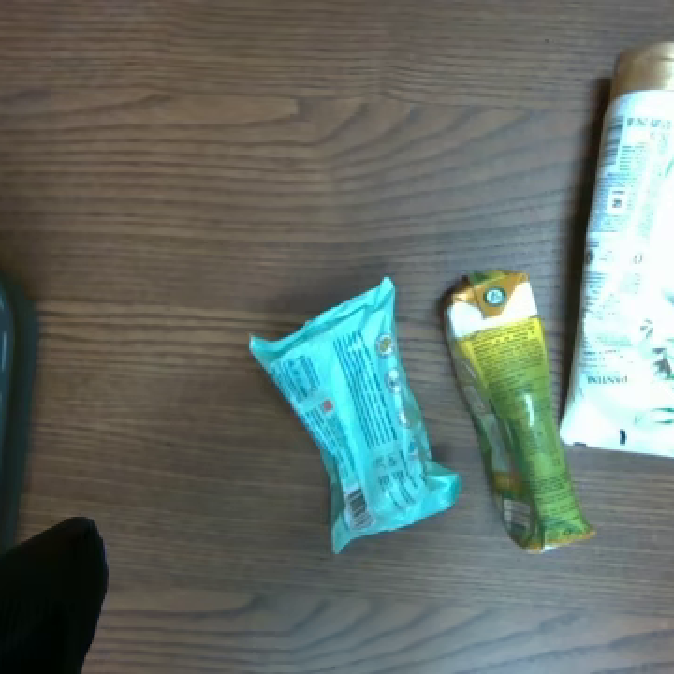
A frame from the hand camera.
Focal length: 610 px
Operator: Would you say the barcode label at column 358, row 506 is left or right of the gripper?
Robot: left
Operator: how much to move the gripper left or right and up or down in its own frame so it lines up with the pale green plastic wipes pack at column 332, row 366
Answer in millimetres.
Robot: 41 millimetres to the left and 79 millimetres down
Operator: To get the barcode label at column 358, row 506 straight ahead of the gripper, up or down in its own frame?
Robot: down
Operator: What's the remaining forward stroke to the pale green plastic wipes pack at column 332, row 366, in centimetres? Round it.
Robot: about 21 centimetres
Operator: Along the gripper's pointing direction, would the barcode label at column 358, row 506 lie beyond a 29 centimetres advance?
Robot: no
